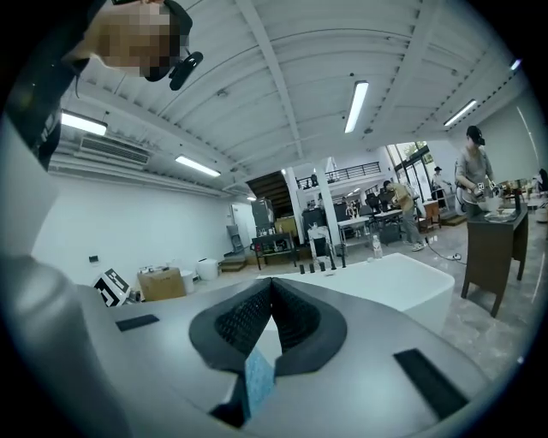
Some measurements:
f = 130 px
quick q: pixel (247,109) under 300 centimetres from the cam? Yes.
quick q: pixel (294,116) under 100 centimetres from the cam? No.
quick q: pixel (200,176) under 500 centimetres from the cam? Yes.
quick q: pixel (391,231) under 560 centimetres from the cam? Yes.
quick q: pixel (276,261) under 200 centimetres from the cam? No.
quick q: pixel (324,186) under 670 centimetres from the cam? Yes.
